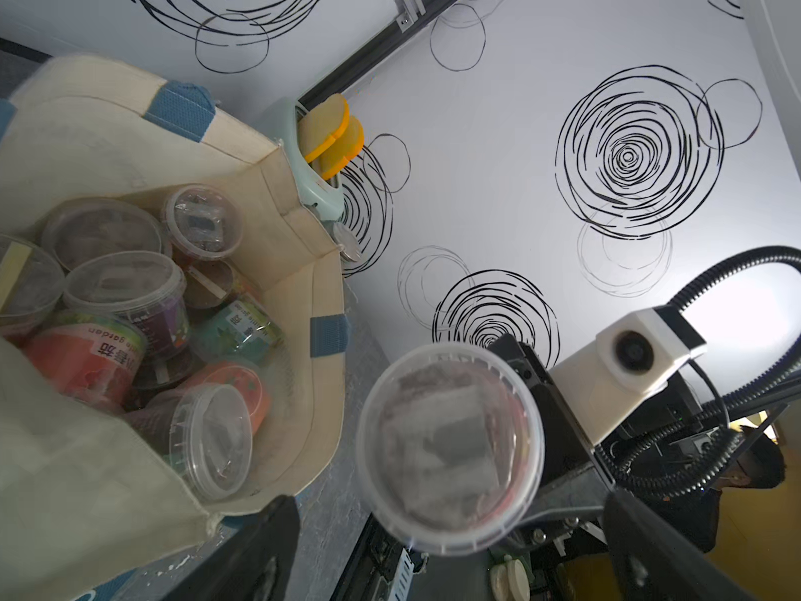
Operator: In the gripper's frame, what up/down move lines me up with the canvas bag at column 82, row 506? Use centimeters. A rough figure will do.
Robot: Down by 5cm
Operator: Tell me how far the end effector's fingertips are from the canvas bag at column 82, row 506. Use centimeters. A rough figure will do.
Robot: Approximately 16cm
